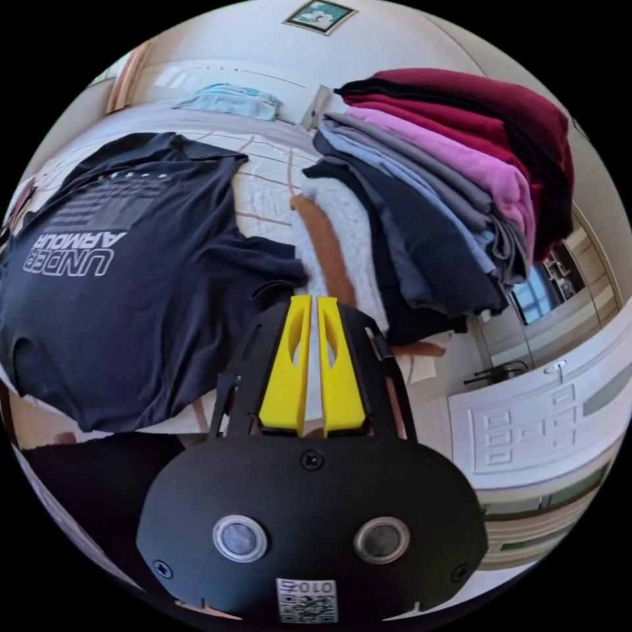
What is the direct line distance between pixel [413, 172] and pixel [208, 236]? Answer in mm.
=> 267
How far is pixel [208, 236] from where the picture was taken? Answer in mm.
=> 228
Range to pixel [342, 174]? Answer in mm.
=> 192
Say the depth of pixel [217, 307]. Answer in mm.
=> 196
